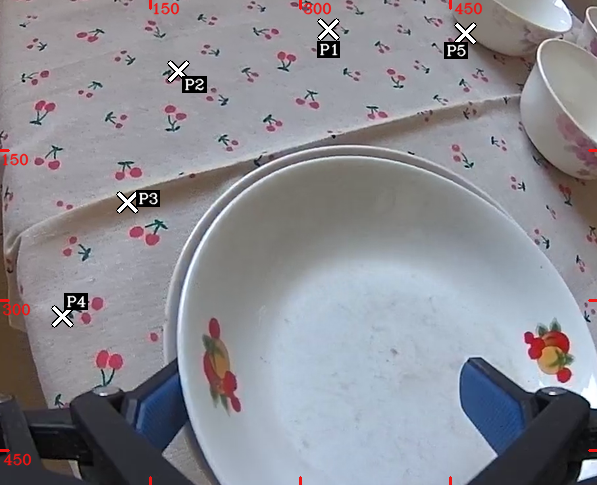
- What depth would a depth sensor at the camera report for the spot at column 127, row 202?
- Roughly 22.0 centimeters
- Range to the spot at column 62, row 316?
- Roughly 18.9 centimeters
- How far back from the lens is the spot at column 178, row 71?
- Roughly 26.4 centimeters
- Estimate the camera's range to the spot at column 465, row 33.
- Roughly 36.1 centimeters
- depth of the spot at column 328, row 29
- Roughly 31.5 centimeters
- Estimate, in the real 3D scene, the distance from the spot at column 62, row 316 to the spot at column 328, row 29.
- Roughly 24.8 centimeters
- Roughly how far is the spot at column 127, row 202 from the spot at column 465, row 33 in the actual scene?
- Roughly 29.9 centimeters
